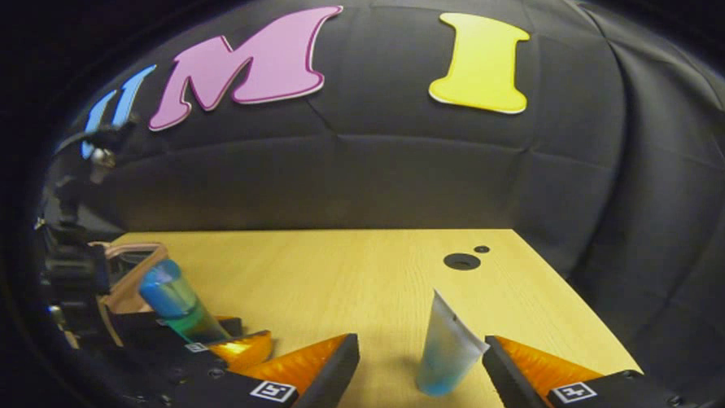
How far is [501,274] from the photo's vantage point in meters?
0.303

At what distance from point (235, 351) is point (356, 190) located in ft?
1.130

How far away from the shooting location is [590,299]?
408mm

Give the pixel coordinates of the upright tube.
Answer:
(448, 347)

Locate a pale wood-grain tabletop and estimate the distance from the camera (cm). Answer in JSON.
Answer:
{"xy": [334, 272], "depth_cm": 34.6}

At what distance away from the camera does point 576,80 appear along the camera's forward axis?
0.321 metres

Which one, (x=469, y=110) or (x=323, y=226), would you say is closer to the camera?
(x=469, y=110)

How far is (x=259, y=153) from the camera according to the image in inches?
16.40

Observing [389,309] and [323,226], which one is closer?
[389,309]

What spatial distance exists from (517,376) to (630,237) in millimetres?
577

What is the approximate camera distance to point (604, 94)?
0.318 meters

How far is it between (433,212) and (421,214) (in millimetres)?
21

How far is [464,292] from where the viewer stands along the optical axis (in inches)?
10.87

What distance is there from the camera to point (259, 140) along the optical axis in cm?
40.5

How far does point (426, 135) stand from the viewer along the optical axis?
0.395m

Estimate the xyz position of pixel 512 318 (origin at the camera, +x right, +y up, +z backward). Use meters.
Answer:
(0.159, -0.138, -0.217)

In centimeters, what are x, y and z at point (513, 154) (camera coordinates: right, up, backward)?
(26.0, 11.1, -39.6)

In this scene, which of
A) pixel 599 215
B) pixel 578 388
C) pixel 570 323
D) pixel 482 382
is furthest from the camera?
pixel 599 215

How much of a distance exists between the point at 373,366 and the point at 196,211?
49.5 cm
